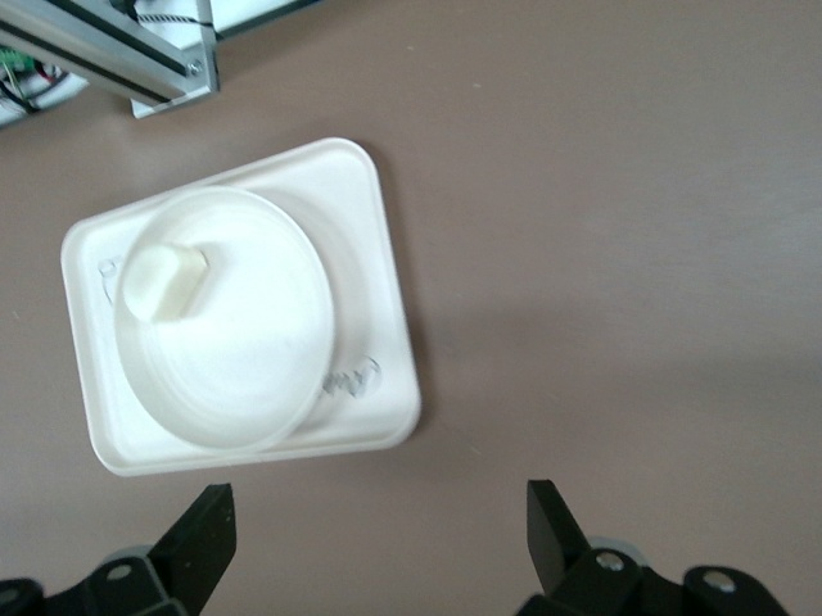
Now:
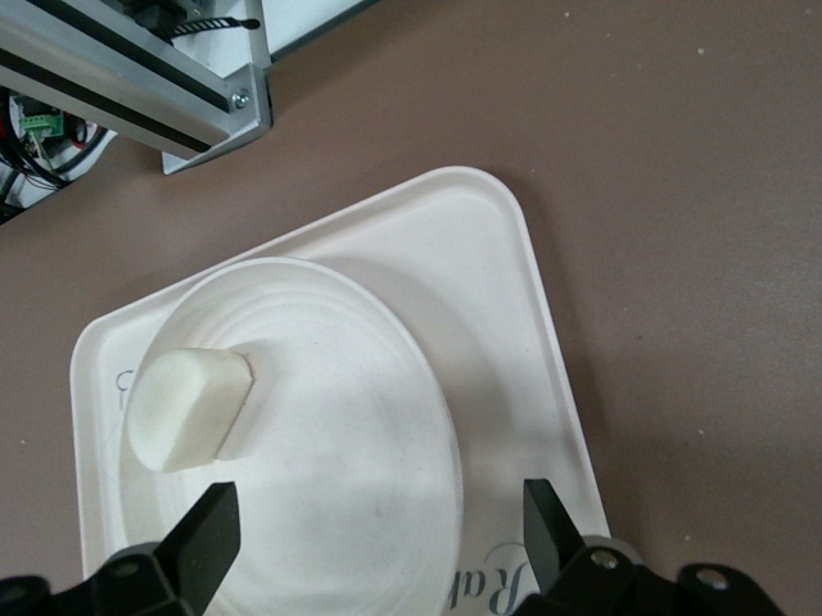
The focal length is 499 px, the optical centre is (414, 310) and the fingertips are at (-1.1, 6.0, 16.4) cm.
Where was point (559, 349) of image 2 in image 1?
[392, 252]
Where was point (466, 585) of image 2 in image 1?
[336, 381]
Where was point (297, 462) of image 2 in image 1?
[237, 318]
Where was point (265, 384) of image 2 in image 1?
[216, 269]
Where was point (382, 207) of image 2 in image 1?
[293, 158]
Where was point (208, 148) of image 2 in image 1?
[169, 101]
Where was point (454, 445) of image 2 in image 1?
[333, 307]
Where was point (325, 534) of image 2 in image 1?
[254, 359]
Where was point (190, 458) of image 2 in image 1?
[166, 316]
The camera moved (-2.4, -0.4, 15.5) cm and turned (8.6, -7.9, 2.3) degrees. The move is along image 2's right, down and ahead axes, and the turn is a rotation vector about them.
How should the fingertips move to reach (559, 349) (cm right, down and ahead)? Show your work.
Match in image 1: (392, 252)
Lens distortion: small
Without the rotation = (392, 252) rotated by (-8.6, 7.9, -2.3) degrees = (460, 327)
Parallax in x = 460 − 559 = -99 px
Pixels from centre = 460 − 414 = 46 px
Depth = (focal length × move right − pixels from centre × move ahead) / parallax = (499 × (-2.4) − 46 × 15.5) / (-99) = (-1197.6 − 713) / (-99) = -1910.6 / (-99) = 19.3 cm
Right of the camera = (x − centre x) × depth / focal length = (559 − 414) × 19.3 / 499 = 5.6 cm
Down from the camera = (y − centre y) × depth / focal length = (349 − 310) × 19.3 / 499 = 1.5 cm
Offset = (right, down, depth) − fingertips = (5.6, 1.5, 19.3) − (-1.1, 6.0, 16.4) = (6.7, -4.5, 2.9) cm
Between the fingers? no
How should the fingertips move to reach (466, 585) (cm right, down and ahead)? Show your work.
Match in image 1: (336, 381)
Lens distortion: small
Without the rotation = (336, 381) rotated by (-8.6, 7.9, -2.3) degrees = (409, 460)
Parallax in y = 460 − 585 = -125 px
Pixels from centre = 460 − 310 = 150 px
Depth = (focal length × move down − pixels from centre × move ahead) / parallax = (499 × (-0.4) − 150 × 15.5) / (-125) = (-199.6 − 2325) / (-125) = -2524.6 / (-125) = 20.2 cm
Right of the camera ≈ 2.2 cm
Down from the camera ≈ 11.3 cm
Offset = (right, down, depth) − fingertips = (2.2, 11.3, 20.2) − (-1.1, 6.0, 16.4) = (3.3, 5.3, 3.8) cm
Between the fingers? no
